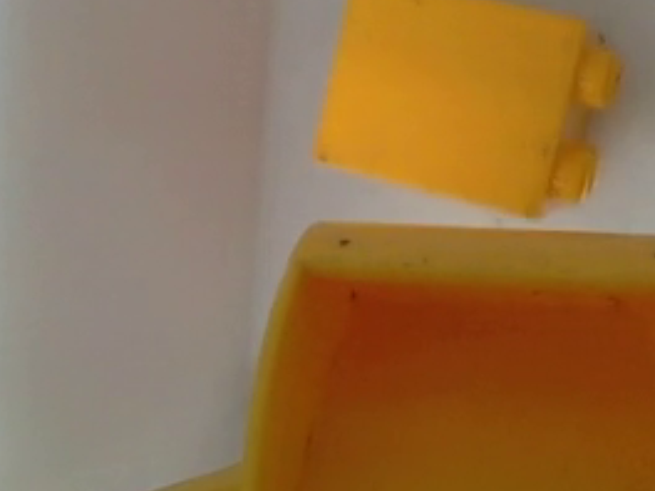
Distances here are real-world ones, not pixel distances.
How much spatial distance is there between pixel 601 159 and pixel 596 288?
0.105 m

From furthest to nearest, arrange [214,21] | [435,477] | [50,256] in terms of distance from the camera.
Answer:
[214,21] → [50,256] → [435,477]

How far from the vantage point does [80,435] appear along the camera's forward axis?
0.148 meters

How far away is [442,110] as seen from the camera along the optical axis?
0.150 m

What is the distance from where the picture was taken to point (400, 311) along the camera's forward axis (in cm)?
8.2

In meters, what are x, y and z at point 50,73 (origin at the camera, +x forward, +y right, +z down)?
(0.132, -0.036, -0.023)

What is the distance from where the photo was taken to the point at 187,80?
0.163 meters

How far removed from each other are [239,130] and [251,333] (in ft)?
0.131

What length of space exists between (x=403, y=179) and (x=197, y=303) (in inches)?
1.77

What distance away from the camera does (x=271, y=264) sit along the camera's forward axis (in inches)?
7.58

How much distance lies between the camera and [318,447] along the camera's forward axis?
75 millimetres

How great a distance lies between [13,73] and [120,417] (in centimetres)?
5.7

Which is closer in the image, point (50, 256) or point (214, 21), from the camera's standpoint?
point (50, 256)

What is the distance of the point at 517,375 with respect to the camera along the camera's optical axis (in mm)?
77

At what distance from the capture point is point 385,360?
0.079 metres

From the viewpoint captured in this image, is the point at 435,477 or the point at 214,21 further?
the point at 214,21

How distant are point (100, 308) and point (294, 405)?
8.2 centimetres

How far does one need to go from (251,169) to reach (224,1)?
33 millimetres

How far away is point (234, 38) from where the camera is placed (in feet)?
0.578

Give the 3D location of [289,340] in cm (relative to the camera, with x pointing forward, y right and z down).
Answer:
(7.2, -0.3, 0.7)

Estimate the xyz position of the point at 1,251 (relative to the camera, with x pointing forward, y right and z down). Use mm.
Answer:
(130, -41, 0)

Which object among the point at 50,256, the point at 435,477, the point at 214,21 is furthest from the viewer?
the point at 214,21

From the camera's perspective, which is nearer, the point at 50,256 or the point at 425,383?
the point at 425,383
